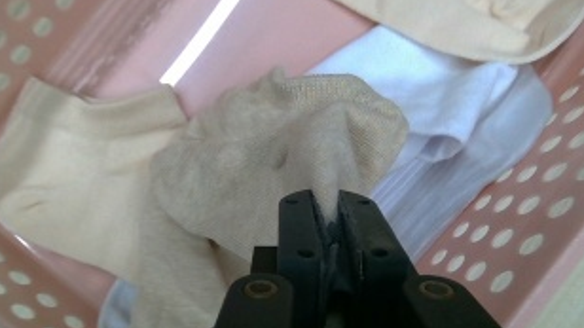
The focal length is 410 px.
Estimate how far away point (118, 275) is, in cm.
18.6
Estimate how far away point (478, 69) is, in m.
0.18
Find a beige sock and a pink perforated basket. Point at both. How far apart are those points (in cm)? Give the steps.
Beige sock: pixel (80, 143), depth ~ 19.0 cm
Pink perforated basket: pixel (88, 33), depth ~ 19.1 cm
Gap across the image ~ 5.2 cm
Depth gap = 19.1 - 19.0 = 0.1 cm
Straight-line distance = sqrt(gap across the image**2 + depth gap**2) = sqrt(5.2**2 + 0.1**2) = 5.2 cm
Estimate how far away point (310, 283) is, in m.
0.08
